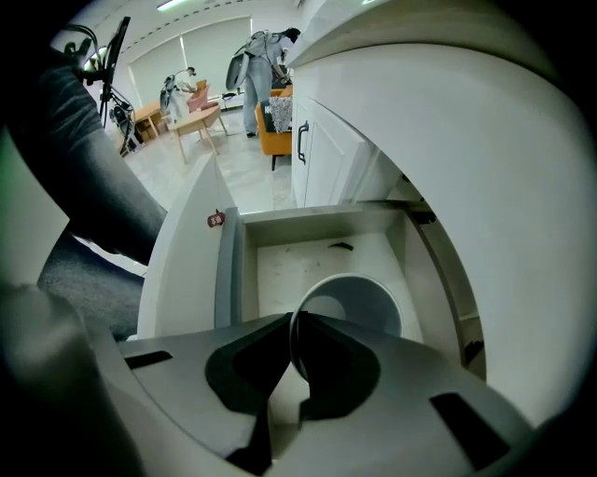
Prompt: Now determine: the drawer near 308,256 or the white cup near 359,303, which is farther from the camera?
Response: the drawer

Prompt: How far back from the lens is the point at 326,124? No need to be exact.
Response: 194 millimetres

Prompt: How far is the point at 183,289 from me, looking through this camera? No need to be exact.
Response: 61 millimetres

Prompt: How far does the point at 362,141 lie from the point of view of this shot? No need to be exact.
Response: 118 millimetres

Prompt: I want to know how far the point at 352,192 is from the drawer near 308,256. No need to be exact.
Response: 107 millimetres

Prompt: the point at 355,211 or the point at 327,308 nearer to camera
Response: the point at 327,308

